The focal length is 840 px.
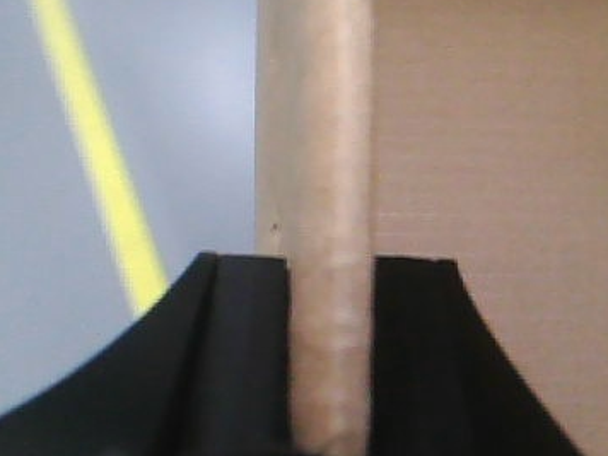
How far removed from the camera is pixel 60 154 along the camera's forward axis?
142.0 centimetres

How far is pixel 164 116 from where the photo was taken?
1608 mm

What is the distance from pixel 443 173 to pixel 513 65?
5.2cm

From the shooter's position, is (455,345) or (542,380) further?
(542,380)

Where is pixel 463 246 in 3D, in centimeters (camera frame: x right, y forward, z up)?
(5.8, 31.0, -0.7)

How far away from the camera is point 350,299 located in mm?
98

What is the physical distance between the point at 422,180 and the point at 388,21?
6.5cm

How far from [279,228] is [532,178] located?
220 millimetres

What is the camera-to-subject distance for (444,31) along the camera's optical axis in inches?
12.72

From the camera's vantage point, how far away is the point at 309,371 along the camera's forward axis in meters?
0.094

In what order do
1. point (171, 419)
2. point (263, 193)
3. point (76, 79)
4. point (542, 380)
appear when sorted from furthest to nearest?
point (76, 79), point (542, 380), point (263, 193), point (171, 419)

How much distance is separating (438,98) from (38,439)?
266mm

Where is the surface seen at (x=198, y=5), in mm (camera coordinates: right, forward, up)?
(-231, 1806, 485)

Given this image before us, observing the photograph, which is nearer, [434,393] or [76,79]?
[434,393]

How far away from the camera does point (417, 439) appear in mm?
81

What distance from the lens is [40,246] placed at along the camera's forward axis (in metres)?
1.266

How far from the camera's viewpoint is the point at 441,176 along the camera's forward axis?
0.315m

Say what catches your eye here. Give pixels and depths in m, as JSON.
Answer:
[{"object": "brown cardboard box", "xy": [598, 188], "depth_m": 0.321}]
